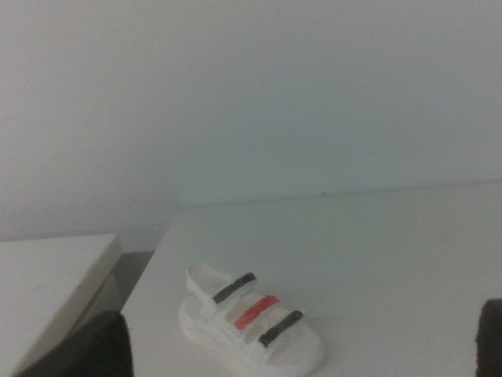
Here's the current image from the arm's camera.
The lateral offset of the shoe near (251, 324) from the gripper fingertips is one inch left.
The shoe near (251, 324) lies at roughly fifteen inches from the camera.
